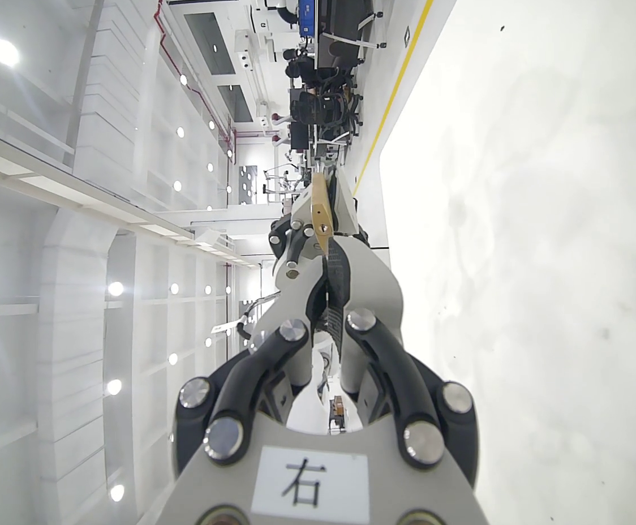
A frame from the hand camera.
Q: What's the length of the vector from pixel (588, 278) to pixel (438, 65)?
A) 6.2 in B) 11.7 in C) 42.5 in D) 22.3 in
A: B) 11.7 in
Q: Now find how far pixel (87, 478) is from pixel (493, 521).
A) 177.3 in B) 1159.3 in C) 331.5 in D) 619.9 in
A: A) 177.3 in
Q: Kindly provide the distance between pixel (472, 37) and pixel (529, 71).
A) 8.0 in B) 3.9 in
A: B) 3.9 in
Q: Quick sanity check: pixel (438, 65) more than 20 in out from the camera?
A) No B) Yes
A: A) No
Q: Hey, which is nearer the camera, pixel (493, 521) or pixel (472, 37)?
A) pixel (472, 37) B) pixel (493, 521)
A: A) pixel (472, 37)
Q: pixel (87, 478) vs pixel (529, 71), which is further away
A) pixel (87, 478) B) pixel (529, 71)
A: A) pixel (87, 478)
